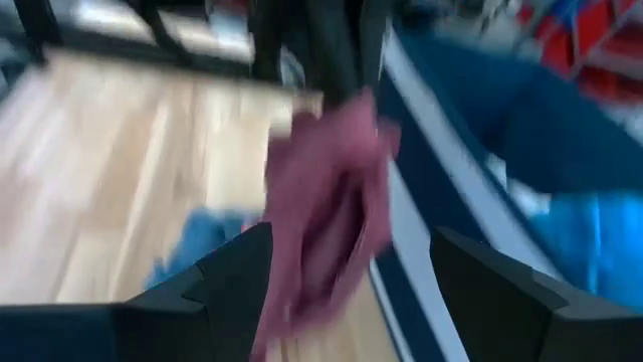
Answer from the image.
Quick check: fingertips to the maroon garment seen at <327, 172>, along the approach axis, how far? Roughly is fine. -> roughly 6 cm
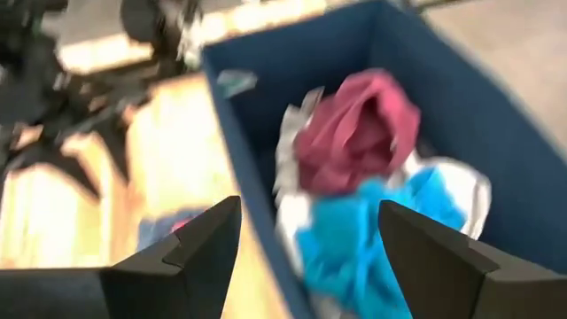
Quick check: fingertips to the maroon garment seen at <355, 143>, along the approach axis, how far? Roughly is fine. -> roughly 22 cm
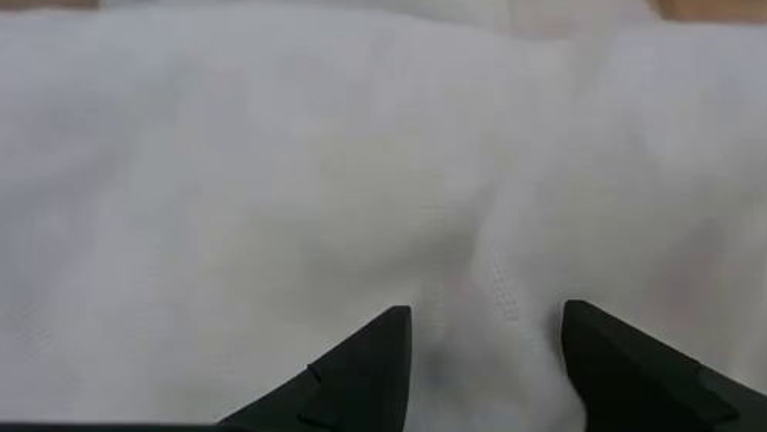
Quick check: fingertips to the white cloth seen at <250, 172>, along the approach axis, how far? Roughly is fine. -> roughly 4 cm
